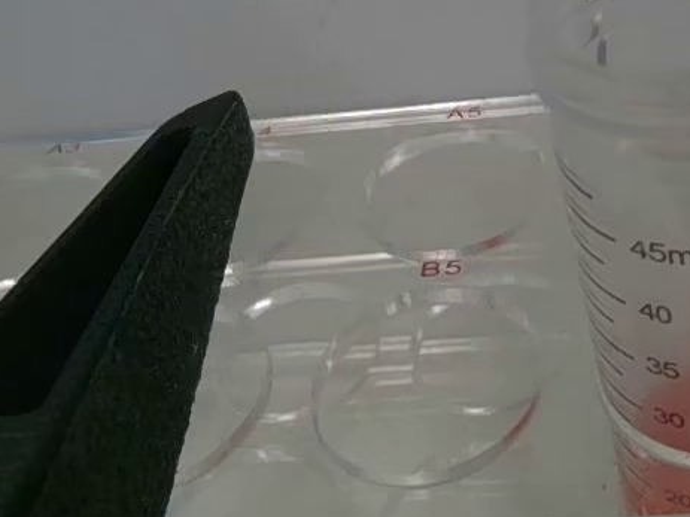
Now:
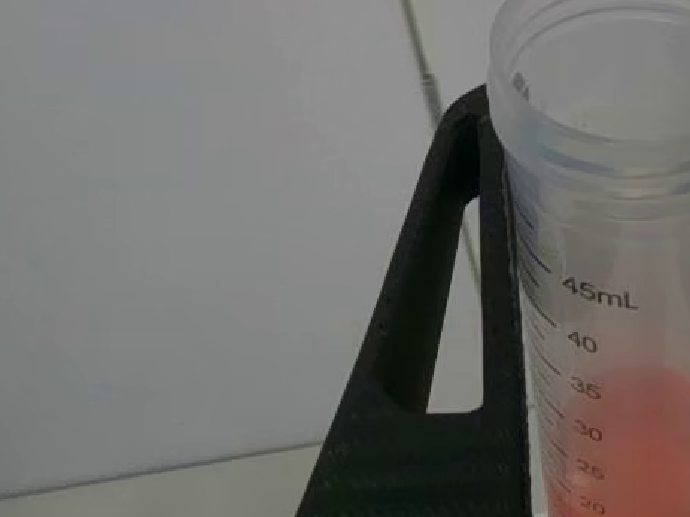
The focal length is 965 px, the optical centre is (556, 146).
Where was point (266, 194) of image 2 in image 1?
out of view
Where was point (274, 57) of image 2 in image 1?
out of view
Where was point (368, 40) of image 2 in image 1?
out of view
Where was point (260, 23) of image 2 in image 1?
out of view
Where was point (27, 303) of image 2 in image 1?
out of view
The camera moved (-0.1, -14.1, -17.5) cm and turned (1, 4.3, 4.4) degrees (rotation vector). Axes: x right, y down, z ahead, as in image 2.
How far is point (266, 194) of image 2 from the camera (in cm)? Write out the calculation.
Match in image 1: out of view, so can't triangulate
Estimated depth ≈ 37.0 cm
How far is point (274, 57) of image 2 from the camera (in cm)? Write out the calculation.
Match in image 1: out of view, so can't triangulate
Estimated depth ≈ 33.2 cm
